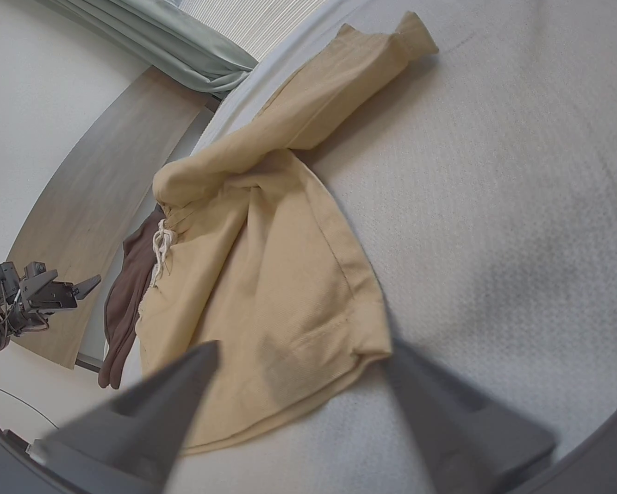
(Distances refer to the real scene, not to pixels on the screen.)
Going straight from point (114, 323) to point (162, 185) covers 41 centimeters.
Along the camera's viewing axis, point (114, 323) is 46 centimeters out.
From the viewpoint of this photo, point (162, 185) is 28 centimeters away.
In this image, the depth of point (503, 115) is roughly 7 centimeters.
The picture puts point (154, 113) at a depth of 93 centimeters.
